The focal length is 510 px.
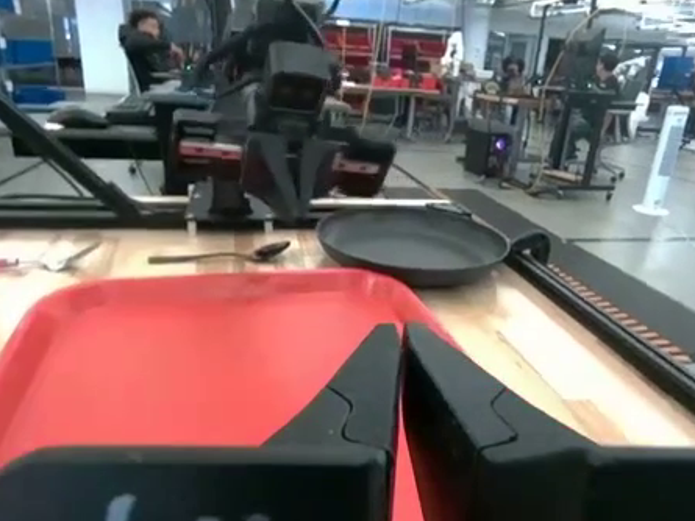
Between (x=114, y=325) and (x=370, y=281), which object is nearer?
(x=114, y=325)

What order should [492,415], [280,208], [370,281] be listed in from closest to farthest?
[492,415], [280,208], [370,281]

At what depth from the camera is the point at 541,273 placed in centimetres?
58.6

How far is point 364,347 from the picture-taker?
91 millimetres

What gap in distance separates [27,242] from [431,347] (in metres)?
0.67

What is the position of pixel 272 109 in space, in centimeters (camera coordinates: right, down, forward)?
(-5.7, -11.4, 38.6)

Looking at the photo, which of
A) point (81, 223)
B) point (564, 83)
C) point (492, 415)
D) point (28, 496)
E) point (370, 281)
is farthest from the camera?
point (564, 83)

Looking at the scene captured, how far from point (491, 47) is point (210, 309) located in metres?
4.71

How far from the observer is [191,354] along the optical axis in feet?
1.37

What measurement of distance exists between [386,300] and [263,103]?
0.767 feet

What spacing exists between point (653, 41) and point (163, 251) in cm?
524.2

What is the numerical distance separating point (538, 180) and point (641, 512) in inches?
182.76

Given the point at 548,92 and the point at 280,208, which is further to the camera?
the point at 548,92

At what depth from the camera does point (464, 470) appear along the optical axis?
64 mm

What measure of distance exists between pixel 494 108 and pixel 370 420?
15.562 ft

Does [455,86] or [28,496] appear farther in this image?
[455,86]

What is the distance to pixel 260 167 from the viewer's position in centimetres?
39.0

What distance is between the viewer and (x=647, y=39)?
14.747 feet

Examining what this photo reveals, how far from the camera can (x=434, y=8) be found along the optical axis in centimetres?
442.8

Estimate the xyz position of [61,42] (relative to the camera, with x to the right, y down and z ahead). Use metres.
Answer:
(-2.365, -1.800, 4.186)

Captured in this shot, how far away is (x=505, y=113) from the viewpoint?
14.532 feet

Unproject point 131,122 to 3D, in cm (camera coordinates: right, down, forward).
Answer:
(-46.8, -30.0, 110.3)

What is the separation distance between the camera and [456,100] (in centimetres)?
466.0
